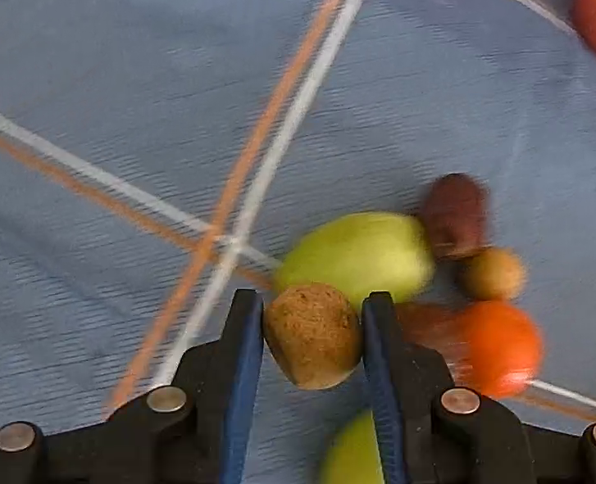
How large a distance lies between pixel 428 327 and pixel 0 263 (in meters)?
0.151

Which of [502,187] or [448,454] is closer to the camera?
[448,454]

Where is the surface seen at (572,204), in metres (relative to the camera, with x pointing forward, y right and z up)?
(0.225, 0.137, 0.015)

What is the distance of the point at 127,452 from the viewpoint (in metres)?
0.068

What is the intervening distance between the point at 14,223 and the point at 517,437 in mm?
176

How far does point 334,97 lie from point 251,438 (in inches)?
5.70

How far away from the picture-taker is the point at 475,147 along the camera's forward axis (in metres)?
0.223

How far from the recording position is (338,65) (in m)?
0.221

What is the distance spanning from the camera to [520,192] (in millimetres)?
221

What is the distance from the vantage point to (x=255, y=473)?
0.543 feet

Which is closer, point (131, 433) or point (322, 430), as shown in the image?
point (131, 433)

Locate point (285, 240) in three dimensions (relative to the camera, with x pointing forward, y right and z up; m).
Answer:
(0.193, -0.005, 0.001)

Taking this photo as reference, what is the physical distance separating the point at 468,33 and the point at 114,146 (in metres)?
0.190

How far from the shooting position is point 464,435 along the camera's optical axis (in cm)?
7.2

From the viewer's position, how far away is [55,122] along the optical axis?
18.4 centimetres

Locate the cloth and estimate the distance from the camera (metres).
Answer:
[567,305], 0.211 metres

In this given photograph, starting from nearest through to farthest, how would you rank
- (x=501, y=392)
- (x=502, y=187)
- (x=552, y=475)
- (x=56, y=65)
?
(x=552, y=475) → (x=501, y=392) → (x=56, y=65) → (x=502, y=187)

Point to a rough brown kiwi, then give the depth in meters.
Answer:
(315, 346), 0.115 meters

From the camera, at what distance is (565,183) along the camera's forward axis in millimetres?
227
